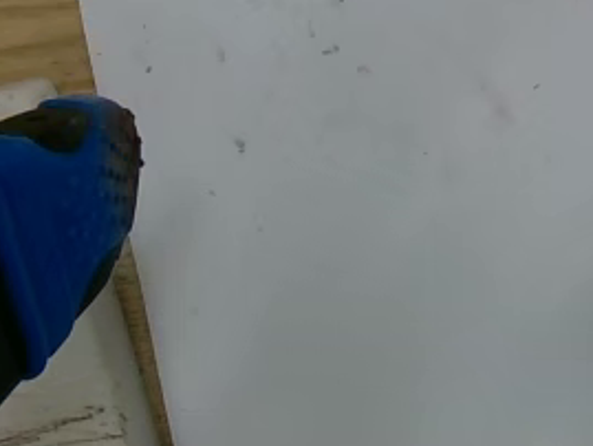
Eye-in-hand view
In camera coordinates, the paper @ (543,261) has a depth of 0.178 meters.
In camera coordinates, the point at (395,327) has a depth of 0.188 meters.
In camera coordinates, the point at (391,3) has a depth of 0.169 meters.
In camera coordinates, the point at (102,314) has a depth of 0.189 meters.
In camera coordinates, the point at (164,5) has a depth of 0.177 meters.
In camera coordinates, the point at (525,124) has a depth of 0.171 meters.
